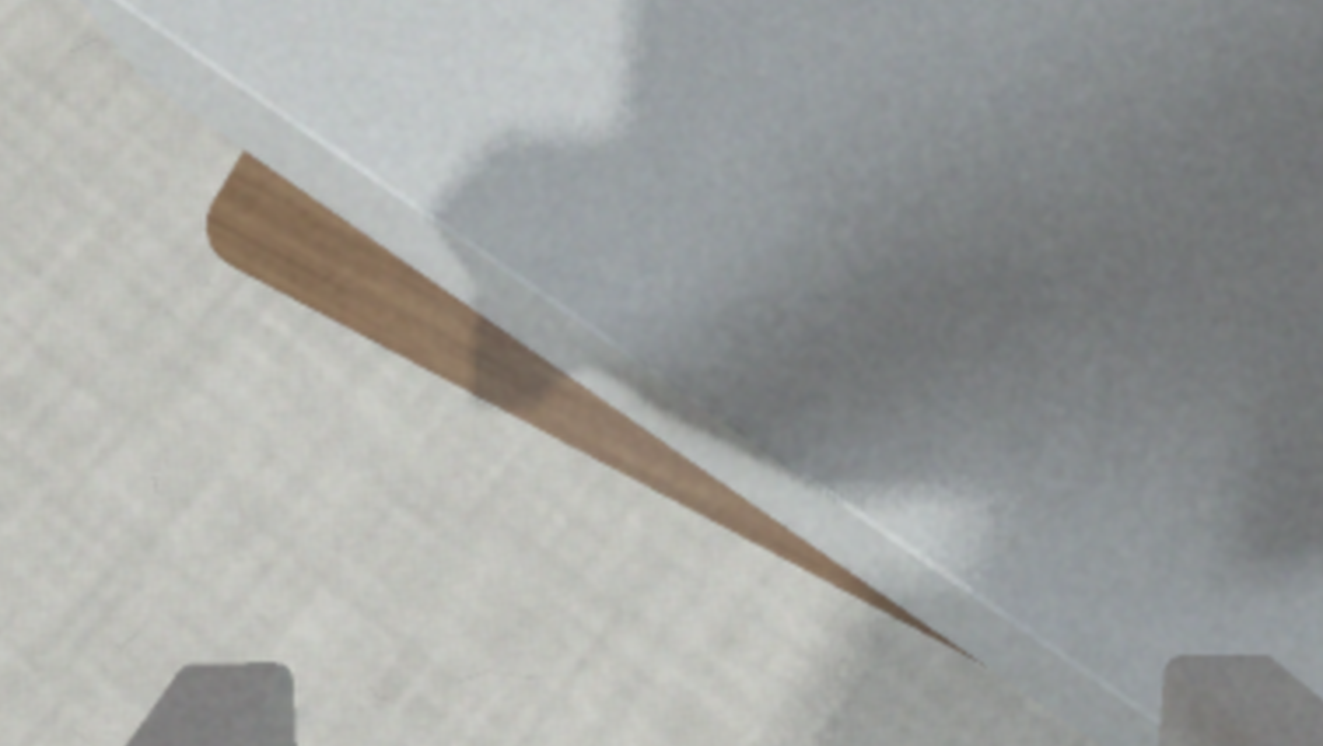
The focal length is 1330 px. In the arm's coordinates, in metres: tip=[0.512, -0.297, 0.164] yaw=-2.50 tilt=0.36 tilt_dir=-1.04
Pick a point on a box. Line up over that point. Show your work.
Box: at (992, 43)
Spot straight below the gripper: (654, 680)
Gap right in the picture ~ 0.046 m
Gap up in the picture ~ 0.094 m
Picture right, in the arm's axes = (cos(yaw), sin(yaw)) = (cos(-2.50), sin(-2.50)) = (-0.801, -0.598)
Picture up, in the arm's axes = (-sin(yaw), cos(yaw)) = (0.598, -0.801)
Move = gap right * picture right + gap up * picture up = 0.046 * (-0.801, -0.598) + 0.094 * (0.598, -0.801) = (0.019, -0.103) m
Target = tip + move = (0.512, -0.297) + (0.019, -0.103) = (0.531, -0.400) m
Length of the move = sqrt(0.019**2 + (-0.103)**2) = 0.105 m
Lined up to begin with (within 0.02 m)? 0.105 >= 0.02, so no
